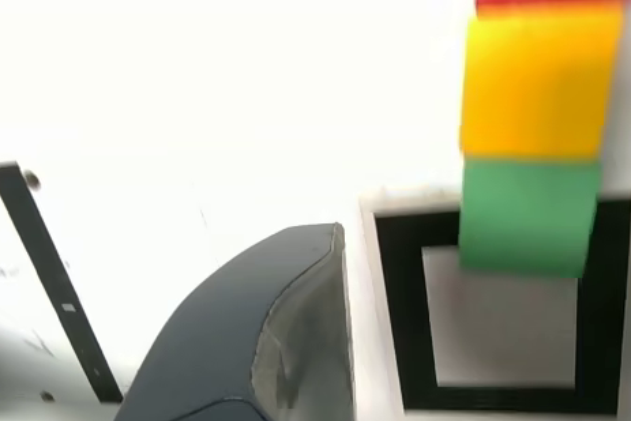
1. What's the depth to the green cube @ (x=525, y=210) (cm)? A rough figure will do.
17cm.
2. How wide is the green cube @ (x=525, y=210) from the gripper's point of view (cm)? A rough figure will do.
4cm.
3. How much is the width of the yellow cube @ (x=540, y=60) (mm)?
40mm.
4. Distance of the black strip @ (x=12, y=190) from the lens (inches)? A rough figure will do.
10in.
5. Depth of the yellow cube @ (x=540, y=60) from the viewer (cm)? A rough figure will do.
15cm.
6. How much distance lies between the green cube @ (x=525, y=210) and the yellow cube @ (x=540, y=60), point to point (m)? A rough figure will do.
0.04m.
